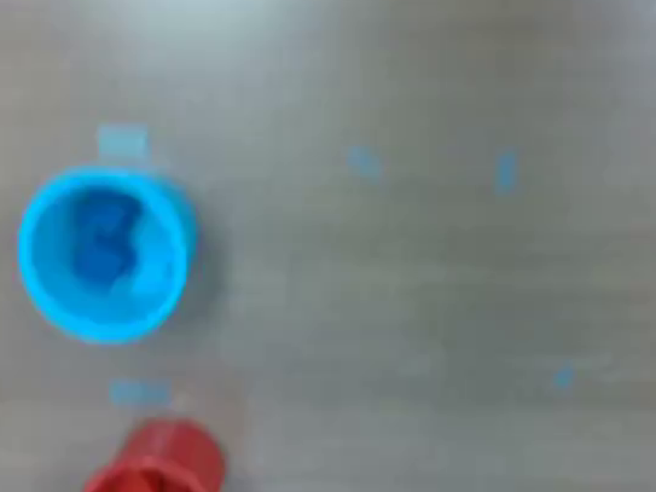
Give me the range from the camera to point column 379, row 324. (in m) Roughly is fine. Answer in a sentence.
The camera is 0.52 meters from point column 379, row 324.

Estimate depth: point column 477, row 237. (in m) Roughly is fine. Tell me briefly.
Roughly 0.50 meters.

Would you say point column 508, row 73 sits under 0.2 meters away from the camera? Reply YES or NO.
NO

